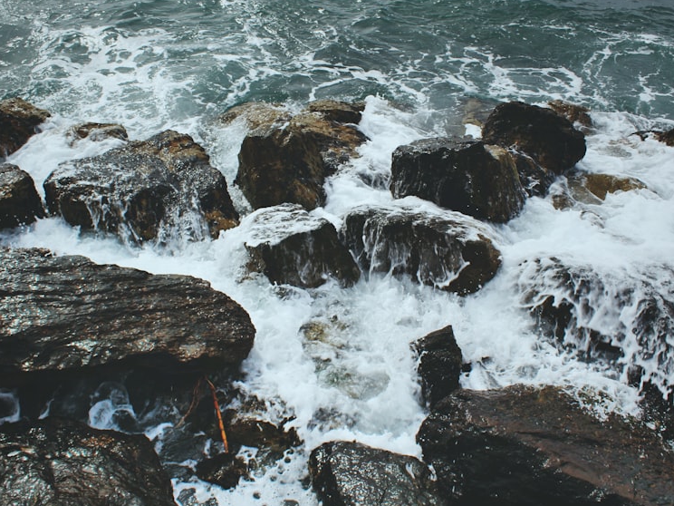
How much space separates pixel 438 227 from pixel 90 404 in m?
4.11

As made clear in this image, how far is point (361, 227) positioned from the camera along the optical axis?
5.95 m

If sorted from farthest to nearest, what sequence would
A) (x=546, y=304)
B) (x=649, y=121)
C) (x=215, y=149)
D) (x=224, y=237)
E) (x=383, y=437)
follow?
(x=649, y=121)
(x=215, y=149)
(x=224, y=237)
(x=546, y=304)
(x=383, y=437)

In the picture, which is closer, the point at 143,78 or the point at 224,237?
the point at 224,237

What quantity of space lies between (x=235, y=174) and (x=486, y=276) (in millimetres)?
4406

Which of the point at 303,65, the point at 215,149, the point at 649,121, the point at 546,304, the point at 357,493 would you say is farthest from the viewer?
the point at 303,65

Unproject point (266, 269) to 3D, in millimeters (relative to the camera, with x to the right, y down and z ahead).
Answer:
(-867, 200, 5587)

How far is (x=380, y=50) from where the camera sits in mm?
12685

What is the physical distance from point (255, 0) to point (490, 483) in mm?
15863

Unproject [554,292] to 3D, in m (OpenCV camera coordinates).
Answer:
(2.40, 0.43, 5.17)

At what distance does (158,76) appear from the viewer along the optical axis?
10.8 meters

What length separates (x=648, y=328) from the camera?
4.80 m

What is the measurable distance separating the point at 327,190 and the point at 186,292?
3.15 m

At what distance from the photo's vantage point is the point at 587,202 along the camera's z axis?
7.26 m

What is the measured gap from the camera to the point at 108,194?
602 cm

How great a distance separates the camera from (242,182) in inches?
279

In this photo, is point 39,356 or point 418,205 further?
point 418,205

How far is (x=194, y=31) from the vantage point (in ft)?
43.1

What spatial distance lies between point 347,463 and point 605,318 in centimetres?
318

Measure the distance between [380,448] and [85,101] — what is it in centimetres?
965

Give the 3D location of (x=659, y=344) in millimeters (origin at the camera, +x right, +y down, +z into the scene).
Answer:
(3201, 900, 4726)

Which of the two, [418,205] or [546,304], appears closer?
[546,304]

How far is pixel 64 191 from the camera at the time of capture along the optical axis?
237 inches
